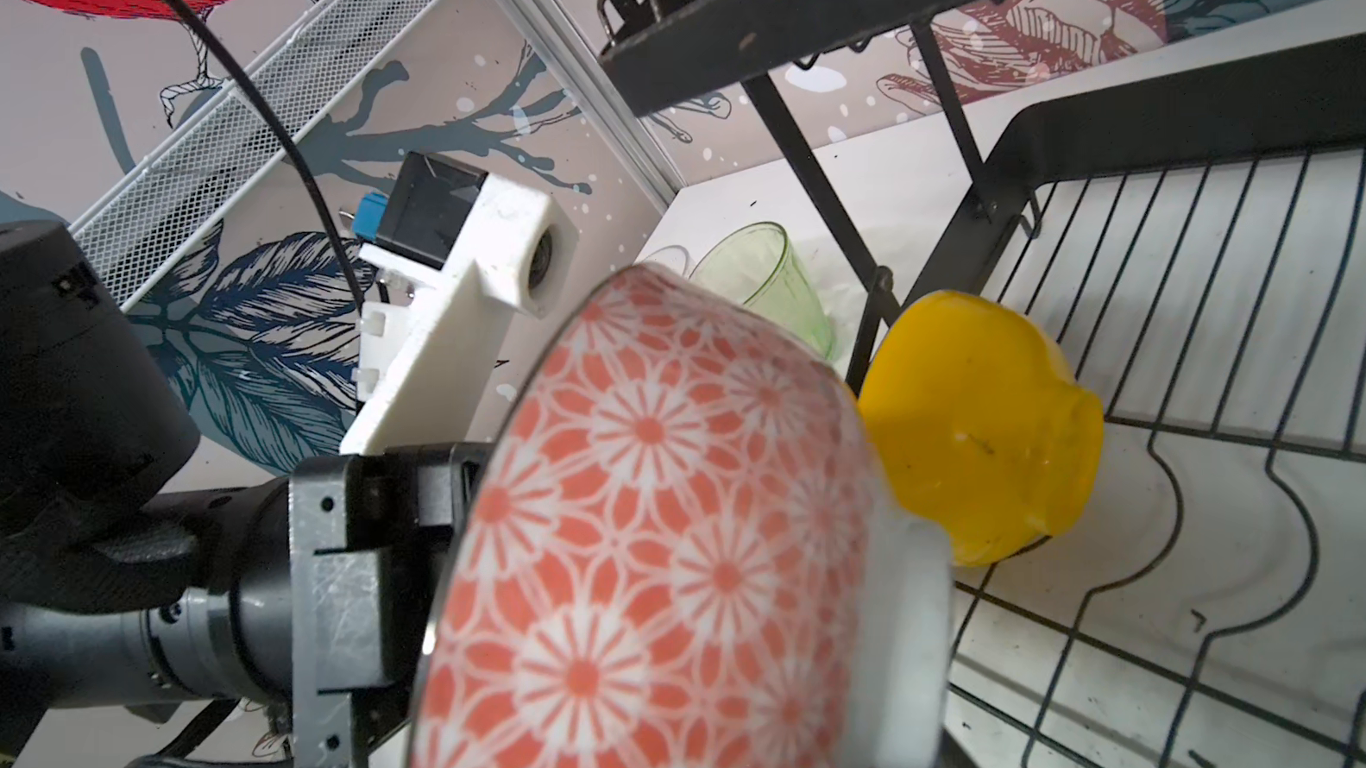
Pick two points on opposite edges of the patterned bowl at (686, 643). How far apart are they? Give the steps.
Real span ~ 6.4 cm
Opposite edges: (446, 586), (945, 651)
Apparent span = sqrt((945 - 446)**2 + (651 - 586)**2) = 503 px
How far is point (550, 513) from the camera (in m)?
0.064
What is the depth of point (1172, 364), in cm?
26.8
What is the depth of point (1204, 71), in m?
0.264
